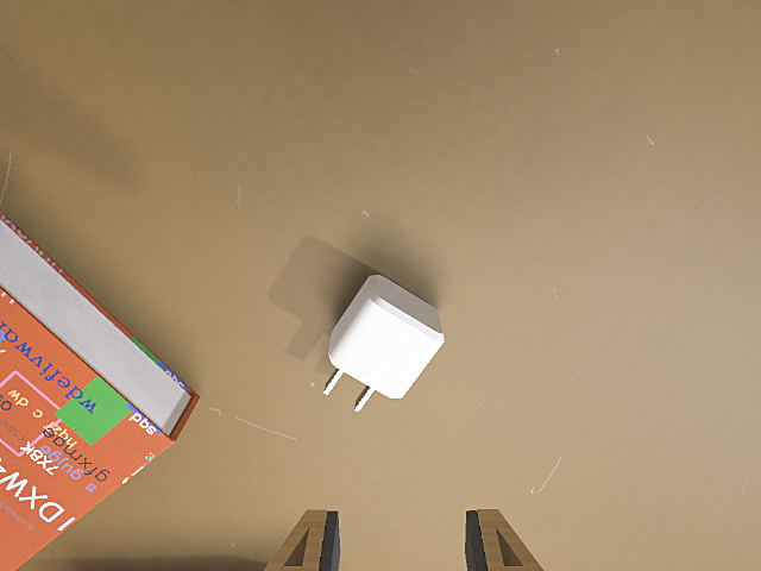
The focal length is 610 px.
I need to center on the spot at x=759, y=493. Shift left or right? With respect to the fingers, the spot at x=759, y=493 is located on the right.
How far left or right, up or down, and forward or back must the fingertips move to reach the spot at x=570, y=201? Using the gripper's own axes, the move from the fingertips to the spot at x=570, y=201 is 5.7 cm to the right, 4.8 cm up and 10.3 cm forward.
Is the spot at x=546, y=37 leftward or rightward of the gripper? Aligning the TCP with the spot at x=546, y=37 requires a shift to the right.
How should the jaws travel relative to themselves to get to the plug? In the tool frame, the plug is offset from the fingertips by 0.5 cm to the left, 0.9 cm up and 7.4 cm forward.
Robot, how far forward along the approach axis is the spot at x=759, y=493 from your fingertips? The forward offset of the spot at x=759, y=493 from the gripper's fingertips along the gripper's pointing direction is 10.3 cm.
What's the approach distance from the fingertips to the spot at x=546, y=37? Along the tool axis, the spot at x=546, y=37 sits beyond the tool tip by 10.3 cm.
